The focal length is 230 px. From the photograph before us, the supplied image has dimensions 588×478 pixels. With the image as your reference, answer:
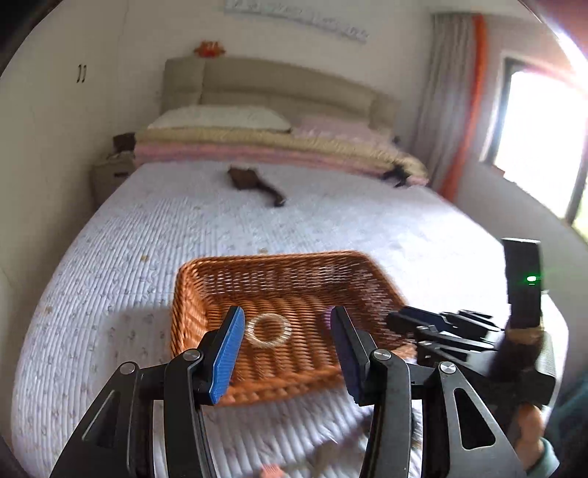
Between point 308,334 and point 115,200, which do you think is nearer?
point 308,334

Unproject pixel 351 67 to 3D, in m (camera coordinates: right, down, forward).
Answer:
(0.511, -1.512, 1.360)

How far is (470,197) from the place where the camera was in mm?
1452

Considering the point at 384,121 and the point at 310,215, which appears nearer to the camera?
the point at 310,215

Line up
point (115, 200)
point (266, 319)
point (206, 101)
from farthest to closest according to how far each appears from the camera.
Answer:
point (206, 101)
point (115, 200)
point (266, 319)

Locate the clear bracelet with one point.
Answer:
[268,330]

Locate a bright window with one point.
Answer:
(543, 139)

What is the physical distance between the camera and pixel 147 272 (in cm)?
32.6

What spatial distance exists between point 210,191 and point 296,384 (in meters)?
0.59

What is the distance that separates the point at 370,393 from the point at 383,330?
0.26 m

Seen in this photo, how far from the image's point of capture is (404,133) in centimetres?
182.5

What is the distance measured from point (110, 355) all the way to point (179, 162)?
85.8 cm

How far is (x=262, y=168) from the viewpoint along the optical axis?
904mm

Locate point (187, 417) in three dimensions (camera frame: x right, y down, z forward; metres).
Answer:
(-0.028, 0.045, 0.045)

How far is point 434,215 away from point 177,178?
1.06 meters

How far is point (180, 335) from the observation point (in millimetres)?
190

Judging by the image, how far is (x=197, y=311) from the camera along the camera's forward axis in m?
0.26

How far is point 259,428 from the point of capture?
18.1 cm

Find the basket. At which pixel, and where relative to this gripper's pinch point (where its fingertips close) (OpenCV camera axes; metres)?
[206,279], offset (-0.111, 0.003, 0.160)

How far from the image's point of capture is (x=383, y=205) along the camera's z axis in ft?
2.62
